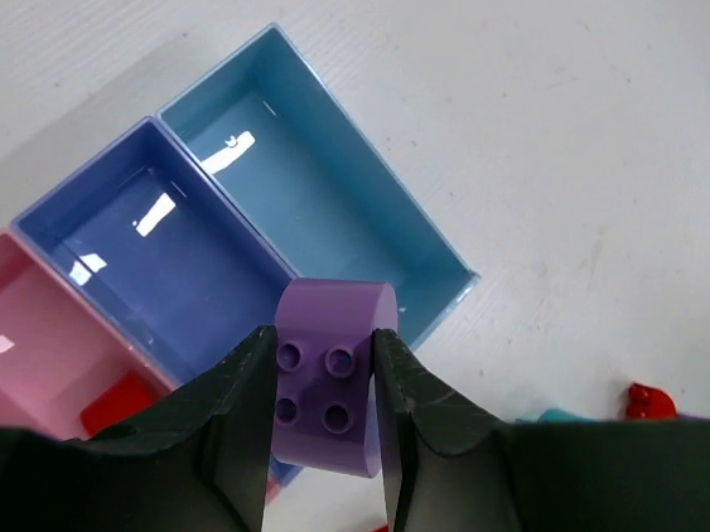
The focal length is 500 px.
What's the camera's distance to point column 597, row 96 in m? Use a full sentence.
Seen from the camera, point column 597, row 96 lies at a depth of 0.399 metres.

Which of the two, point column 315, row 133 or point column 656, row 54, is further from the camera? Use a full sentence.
For point column 315, row 133 versus point column 656, row 54, the deeper object is point column 656, row 54.

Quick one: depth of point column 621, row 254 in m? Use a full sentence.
Point column 621, row 254 is at a depth of 0.406 metres.

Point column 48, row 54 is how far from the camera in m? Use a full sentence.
The z-distance from the camera to point column 48, row 54 is 0.264 metres.

